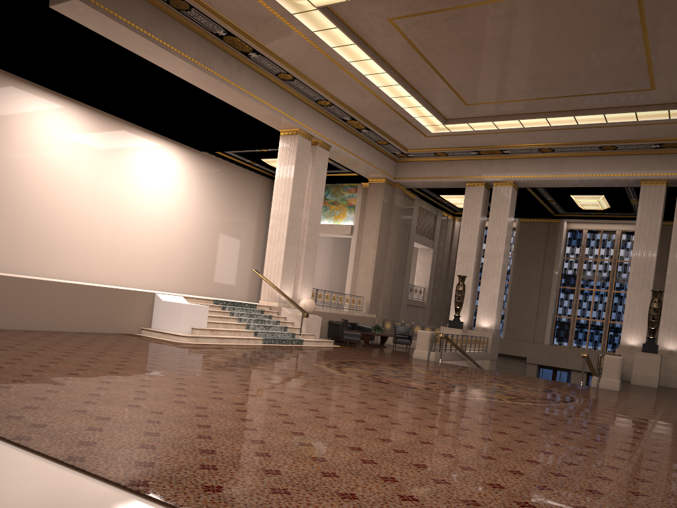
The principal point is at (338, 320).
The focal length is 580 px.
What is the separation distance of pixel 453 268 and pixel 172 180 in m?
14.6

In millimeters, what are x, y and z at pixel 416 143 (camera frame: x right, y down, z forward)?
(2781, -6305, 20679)

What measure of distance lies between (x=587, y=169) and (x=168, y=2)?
44.9 feet

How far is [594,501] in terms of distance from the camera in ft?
13.1

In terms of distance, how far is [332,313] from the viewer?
2022cm

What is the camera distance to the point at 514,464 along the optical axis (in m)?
4.79

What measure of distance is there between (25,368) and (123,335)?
18.9ft

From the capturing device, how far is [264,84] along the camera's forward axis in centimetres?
1582

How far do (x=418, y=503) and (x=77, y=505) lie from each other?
73.7 inches

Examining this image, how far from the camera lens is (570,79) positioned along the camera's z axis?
566 inches

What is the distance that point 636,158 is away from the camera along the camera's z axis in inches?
725

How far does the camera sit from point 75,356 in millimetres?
8102

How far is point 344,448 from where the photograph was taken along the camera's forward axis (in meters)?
4.63

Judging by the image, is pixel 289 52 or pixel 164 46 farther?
pixel 289 52

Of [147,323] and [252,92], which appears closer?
[147,323]

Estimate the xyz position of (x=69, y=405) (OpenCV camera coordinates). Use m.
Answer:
(-2.29, 0.72, 4.96)

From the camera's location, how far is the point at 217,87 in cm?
1489

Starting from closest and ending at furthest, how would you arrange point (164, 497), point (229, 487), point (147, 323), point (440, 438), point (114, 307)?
point (164, 497), point (229, 487), point (440, 438), point (114, 307), point (147, 323)

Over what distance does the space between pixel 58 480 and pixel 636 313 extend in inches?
737

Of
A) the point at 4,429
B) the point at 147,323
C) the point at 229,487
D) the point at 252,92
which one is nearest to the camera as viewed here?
the point at 229,487

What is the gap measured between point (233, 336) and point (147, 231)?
26.6 feet

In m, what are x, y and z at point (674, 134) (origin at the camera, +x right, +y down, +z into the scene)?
(9.70, -5.38, 16.85)
